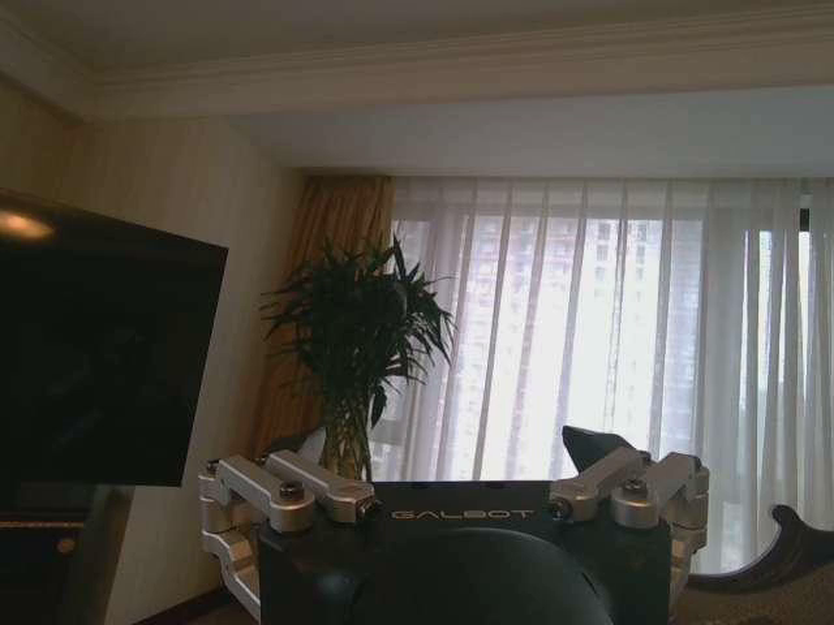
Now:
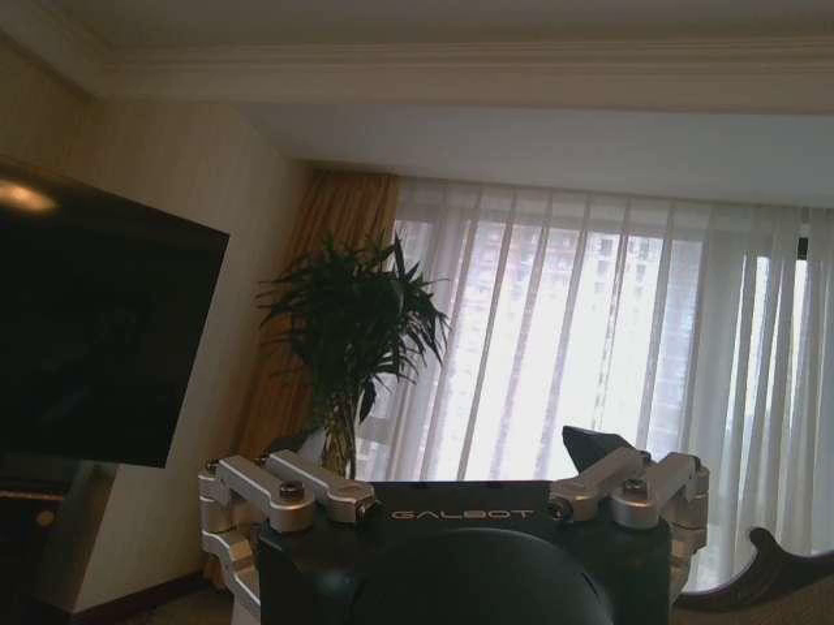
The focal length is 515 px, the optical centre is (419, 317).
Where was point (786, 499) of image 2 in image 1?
[805, 473]
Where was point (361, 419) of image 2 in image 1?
[373, 423]
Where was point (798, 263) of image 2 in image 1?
[800, 235]
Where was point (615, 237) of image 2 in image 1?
[614, 222]
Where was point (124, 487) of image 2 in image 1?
[142, 509]
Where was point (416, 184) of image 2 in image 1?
[410, 183]
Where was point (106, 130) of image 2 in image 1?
[97, 153]
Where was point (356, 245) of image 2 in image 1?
[355, 249]
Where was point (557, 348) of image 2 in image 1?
[563, 337]
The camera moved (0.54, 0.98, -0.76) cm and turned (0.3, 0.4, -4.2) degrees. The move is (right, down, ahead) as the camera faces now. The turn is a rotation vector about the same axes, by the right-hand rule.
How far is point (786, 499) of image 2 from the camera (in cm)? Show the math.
Match in image 1: (805, 473)
Lens distortion: small
Corrected for the turn = (805, 473) rotated by (-0.3, -0.4, 4.2) degrees = (788, 503)
Disparity in y = 503 - 499 = 4 px, too small to triangulate
Estimated depth ≈ 208.2 cm
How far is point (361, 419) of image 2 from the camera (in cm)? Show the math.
Match in image 1: (373, 423)
Lens distortion: small
Corrected for the turn = (373, 423) rotated by (-0.3, -0.4, 4.2) degrees = (362, 422)
Disparity in y = 422 - 419 = 3 px, too small to triangulate
Estimated depth ≈ 211.5 cm
